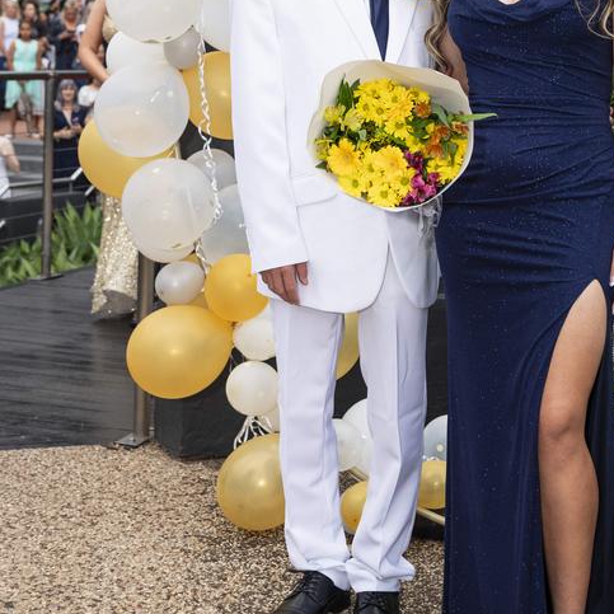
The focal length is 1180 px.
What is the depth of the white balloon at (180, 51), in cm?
392.8
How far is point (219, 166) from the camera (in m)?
4.039
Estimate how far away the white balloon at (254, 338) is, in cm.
395.3
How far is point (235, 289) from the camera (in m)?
3.859
